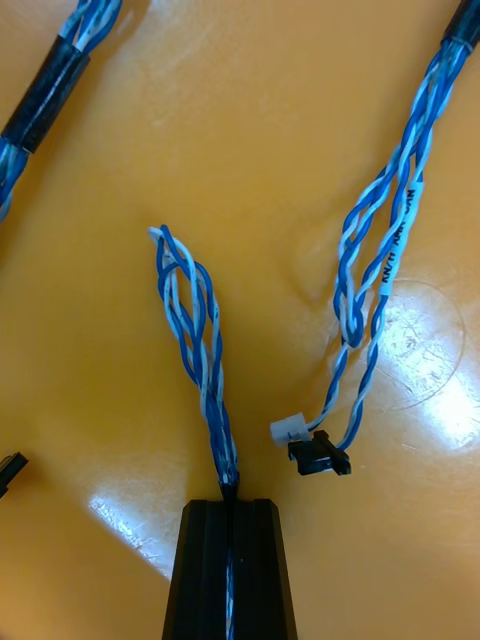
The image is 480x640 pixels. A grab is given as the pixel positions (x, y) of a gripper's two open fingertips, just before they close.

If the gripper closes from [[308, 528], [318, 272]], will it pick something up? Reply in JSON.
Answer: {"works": true}

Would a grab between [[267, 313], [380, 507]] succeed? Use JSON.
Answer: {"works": true}

